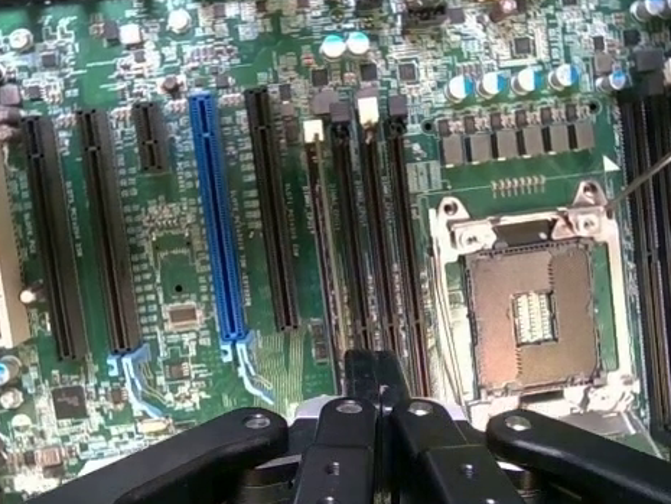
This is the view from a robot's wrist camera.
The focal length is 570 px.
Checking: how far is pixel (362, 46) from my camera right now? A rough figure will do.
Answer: about 20 centimetres
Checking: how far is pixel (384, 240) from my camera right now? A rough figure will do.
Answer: about 22 centimetres
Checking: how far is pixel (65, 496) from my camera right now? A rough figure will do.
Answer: about 8 centimetres
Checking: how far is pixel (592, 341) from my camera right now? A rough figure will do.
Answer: about 23 centimetres
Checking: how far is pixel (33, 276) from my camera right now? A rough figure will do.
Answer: about 21 centimetres
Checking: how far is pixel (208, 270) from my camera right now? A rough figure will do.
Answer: about 22 centimetres
